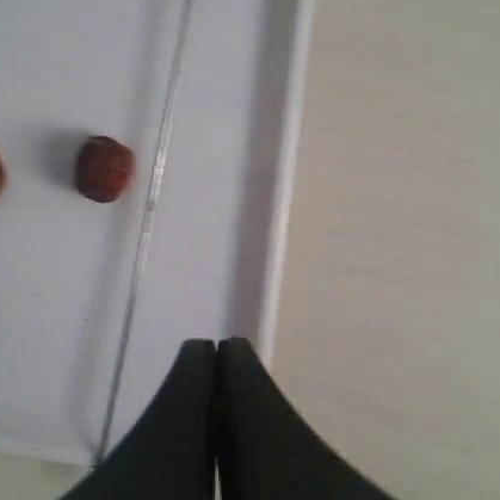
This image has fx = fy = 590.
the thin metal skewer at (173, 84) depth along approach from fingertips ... 0.153 m.
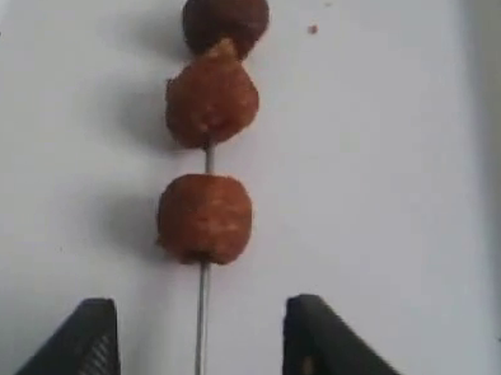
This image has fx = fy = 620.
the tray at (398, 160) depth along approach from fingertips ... 0.071 m.
